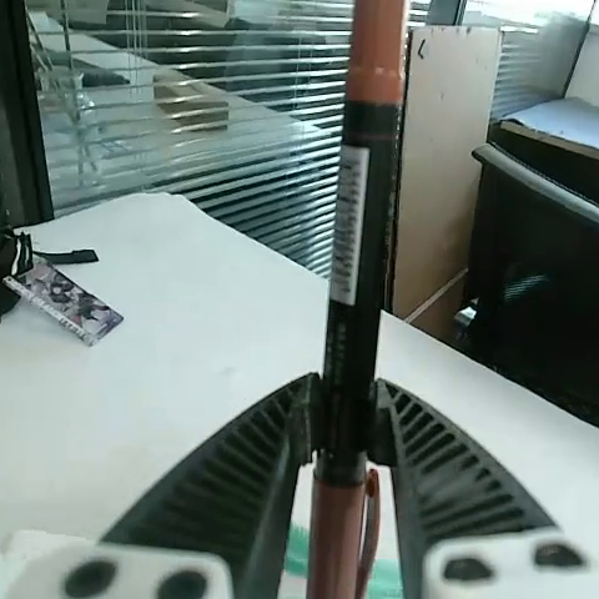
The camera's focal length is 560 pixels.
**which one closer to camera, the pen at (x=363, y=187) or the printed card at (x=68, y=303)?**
the pen

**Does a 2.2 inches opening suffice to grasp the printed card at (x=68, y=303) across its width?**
yes

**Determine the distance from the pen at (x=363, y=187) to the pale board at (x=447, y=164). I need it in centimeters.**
roughly 127.9 centimeters

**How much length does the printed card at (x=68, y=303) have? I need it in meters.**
roughly 0.097 meters

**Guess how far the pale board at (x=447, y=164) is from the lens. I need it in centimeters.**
roughly 134.9 centimeters

